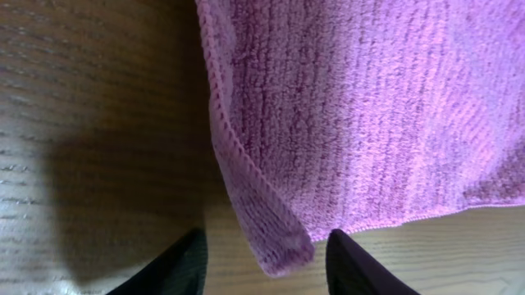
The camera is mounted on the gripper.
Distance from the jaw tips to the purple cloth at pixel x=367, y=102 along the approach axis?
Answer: To be level with the purple cloth at pixel x=367, y=102, the gripper must still advance 4.2 cm.
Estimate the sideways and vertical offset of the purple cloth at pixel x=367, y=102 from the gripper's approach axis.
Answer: To line the gripper up with the purple cloth at pixel x=367, y=102 in its own frame, it should move 4.5 cm to the right and 3.9 cm up.
